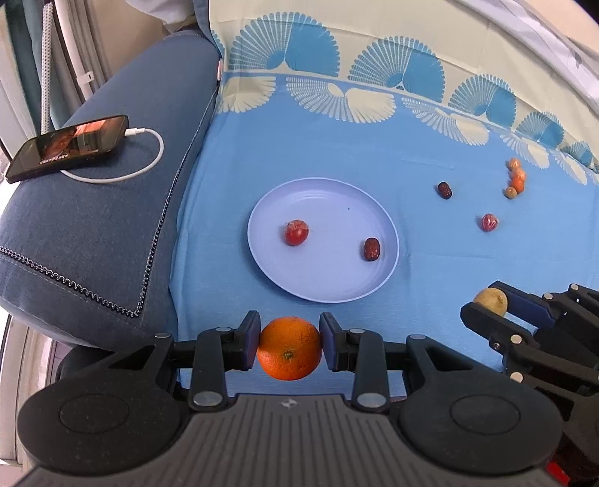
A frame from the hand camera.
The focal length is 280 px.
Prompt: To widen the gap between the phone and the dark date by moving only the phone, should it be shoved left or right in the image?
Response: left

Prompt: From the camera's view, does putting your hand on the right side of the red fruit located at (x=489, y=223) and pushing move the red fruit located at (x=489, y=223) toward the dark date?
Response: yes

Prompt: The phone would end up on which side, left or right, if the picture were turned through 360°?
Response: left

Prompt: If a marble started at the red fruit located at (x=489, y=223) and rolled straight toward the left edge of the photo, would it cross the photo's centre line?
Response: yes

